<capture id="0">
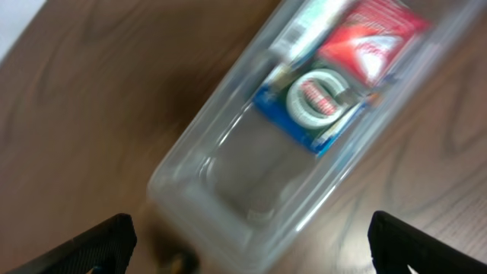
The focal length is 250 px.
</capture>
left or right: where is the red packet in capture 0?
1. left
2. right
2.
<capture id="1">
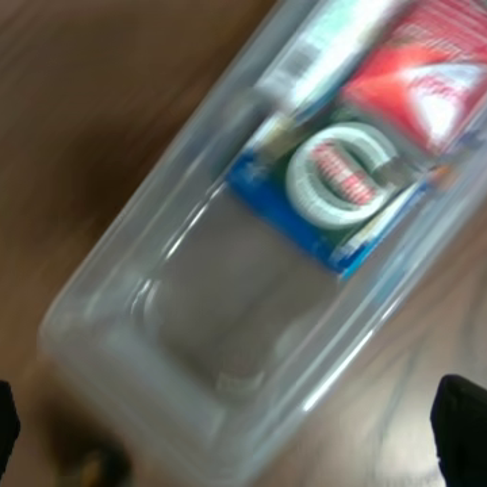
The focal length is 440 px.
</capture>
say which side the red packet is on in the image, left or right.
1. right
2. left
1.
